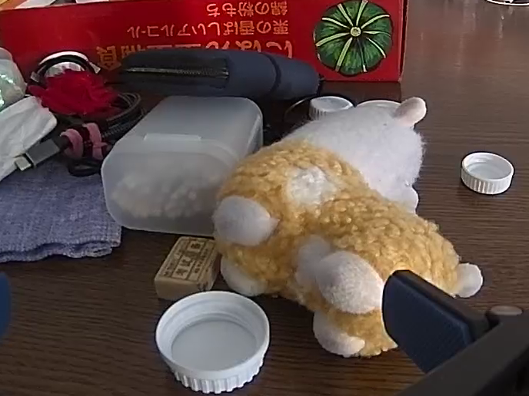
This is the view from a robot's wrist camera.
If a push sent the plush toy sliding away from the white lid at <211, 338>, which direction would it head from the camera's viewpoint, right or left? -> right
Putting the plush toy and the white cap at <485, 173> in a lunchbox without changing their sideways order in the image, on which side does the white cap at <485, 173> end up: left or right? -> right
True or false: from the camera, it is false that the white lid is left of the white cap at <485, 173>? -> false
